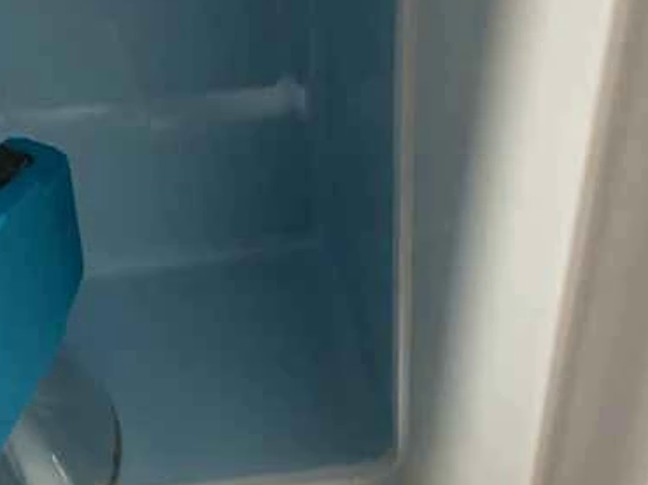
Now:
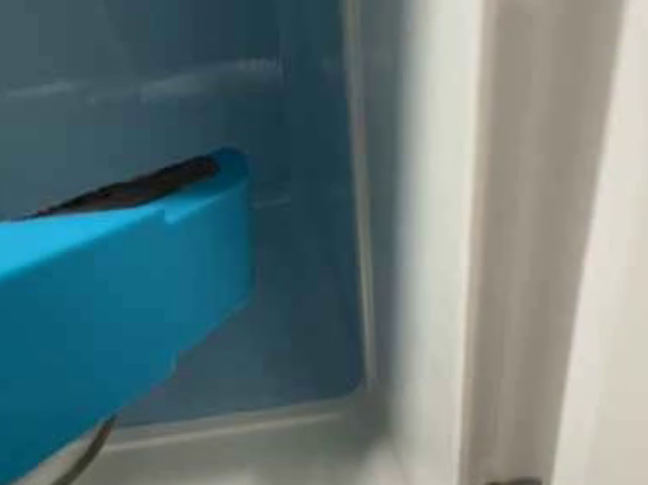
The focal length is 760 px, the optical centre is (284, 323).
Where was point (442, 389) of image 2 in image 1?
out of view
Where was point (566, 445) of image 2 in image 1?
out of view
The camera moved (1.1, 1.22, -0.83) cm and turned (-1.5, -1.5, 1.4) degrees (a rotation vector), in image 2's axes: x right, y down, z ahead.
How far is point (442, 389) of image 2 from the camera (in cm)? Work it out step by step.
Match in image 1: out of view, so can't triangulate
Depth by eye ≈ 14.2 cm
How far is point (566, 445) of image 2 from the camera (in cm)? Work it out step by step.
Match in image 1: out of view, so can't triangulate
Depth by eye ≈ 12.2 cm
